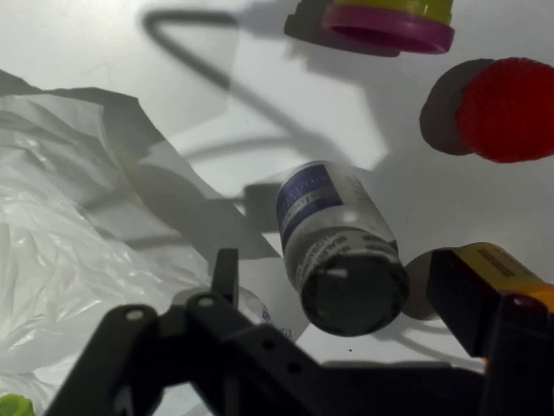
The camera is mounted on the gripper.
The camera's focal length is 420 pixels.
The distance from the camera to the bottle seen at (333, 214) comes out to 0.17 m.
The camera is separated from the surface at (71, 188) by 0.15 m.
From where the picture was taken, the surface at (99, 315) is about 0.24 m away.
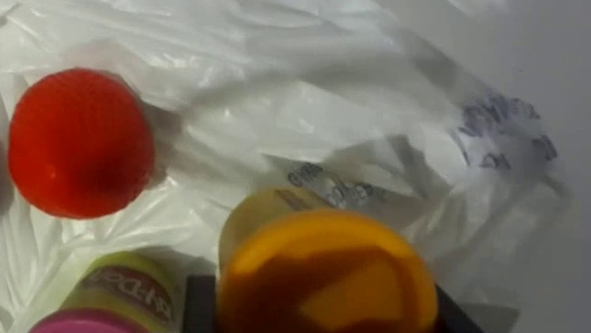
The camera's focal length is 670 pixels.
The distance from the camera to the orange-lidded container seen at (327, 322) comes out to 0.14 m.
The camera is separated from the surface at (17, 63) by 0.20 m.
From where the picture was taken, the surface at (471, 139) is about 0.16 m away.
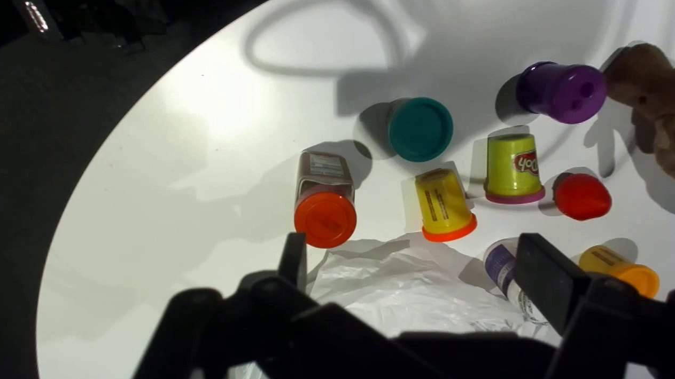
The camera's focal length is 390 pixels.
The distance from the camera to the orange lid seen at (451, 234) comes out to 0.35 m.
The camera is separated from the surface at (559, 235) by 0.42 m.
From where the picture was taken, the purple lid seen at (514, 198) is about 0.34 m away.
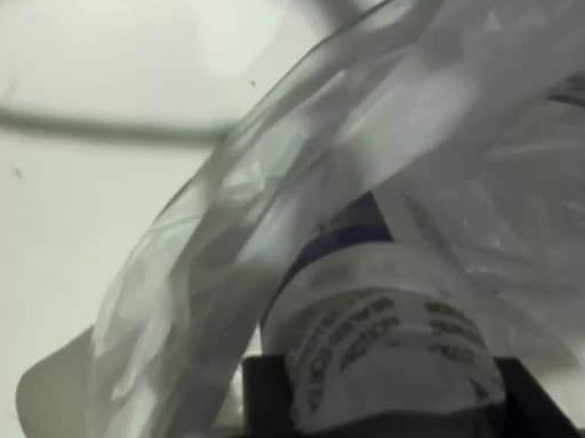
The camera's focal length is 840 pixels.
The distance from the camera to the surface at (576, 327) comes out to 0.23 m.
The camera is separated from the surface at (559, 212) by 0.22 m.
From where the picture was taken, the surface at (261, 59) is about 0.21 m away.
